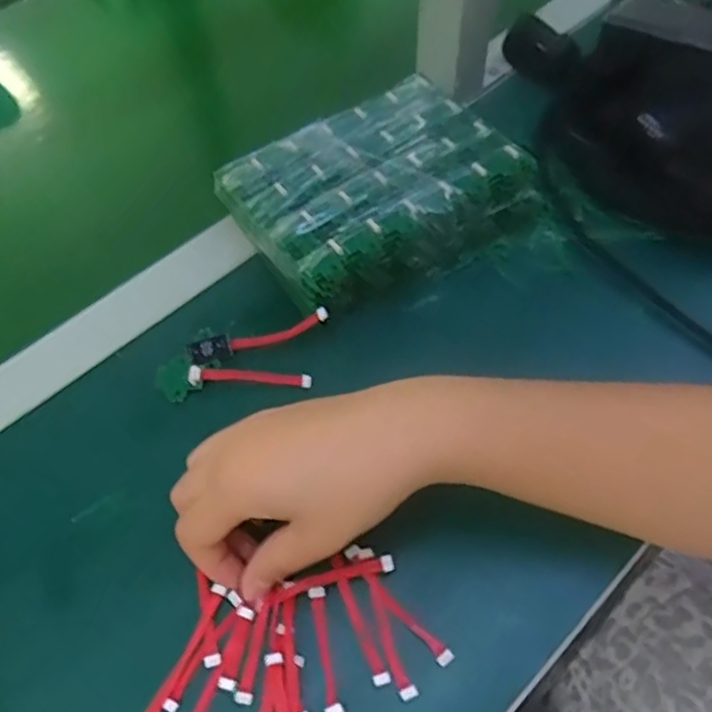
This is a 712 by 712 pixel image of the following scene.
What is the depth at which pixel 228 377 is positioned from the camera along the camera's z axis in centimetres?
40.3

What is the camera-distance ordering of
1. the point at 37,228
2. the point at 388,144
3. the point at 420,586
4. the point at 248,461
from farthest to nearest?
the point at 37,228 > the point at 388,144 > the point at 420,586 > the point at 248,461

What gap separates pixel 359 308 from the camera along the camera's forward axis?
42.1 centimetres

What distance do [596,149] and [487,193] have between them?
0.429 ft

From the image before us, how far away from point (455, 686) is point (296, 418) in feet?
0.47

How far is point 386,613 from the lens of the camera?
0.33 meters

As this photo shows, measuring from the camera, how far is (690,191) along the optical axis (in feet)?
1.57

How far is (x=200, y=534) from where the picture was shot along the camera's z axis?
1.009 feet

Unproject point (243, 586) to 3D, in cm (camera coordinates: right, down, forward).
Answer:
(-5.5, 11.3, 32.9)

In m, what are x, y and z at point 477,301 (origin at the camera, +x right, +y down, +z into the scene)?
(0.082, -0.037, 0.455)

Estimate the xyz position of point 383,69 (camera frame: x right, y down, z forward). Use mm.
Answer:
(55, -574, 1339)

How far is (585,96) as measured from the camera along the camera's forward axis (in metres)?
0.51

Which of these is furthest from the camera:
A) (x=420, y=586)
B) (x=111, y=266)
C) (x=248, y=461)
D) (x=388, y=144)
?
(x=111, y=266)

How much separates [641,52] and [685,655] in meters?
0.42

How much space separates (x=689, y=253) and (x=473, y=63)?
0.703 ft

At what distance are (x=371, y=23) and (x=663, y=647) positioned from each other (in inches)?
46.53

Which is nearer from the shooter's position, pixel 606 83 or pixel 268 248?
pixel 268 248

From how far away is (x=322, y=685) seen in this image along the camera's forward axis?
0.31 metres

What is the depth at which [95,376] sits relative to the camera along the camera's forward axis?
16.05 inches

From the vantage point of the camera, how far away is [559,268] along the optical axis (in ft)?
1.44

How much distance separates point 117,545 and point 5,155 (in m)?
0.61

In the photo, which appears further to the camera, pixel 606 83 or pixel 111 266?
pixel 111 266

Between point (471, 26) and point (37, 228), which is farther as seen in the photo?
point (37, 228)
